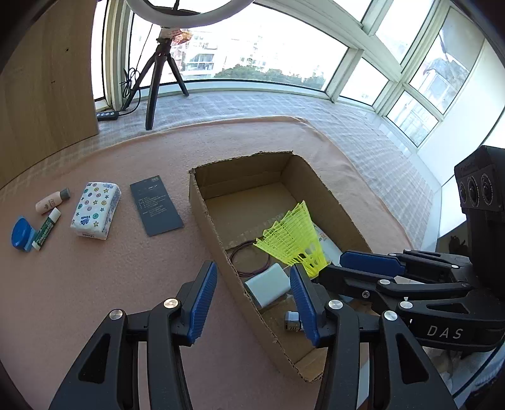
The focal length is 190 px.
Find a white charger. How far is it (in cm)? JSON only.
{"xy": [268, 285], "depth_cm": 20.1}
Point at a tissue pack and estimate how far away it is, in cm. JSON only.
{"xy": [95, 210], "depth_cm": 18.3}
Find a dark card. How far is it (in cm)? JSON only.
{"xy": [156, 205], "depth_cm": 24.4}
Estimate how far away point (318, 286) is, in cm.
9.4
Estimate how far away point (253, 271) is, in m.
0.231
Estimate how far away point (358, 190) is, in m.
0.406
